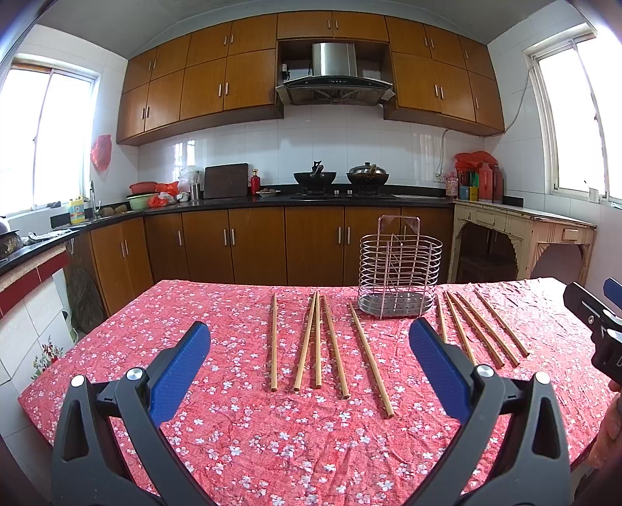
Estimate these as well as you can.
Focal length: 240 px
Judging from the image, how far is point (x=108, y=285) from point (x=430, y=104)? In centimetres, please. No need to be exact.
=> 263
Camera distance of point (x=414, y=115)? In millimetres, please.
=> 1581
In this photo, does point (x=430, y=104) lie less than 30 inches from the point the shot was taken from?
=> no
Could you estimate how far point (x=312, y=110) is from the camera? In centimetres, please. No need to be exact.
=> 182
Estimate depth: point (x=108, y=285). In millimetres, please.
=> 1138
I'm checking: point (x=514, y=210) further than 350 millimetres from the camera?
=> yes
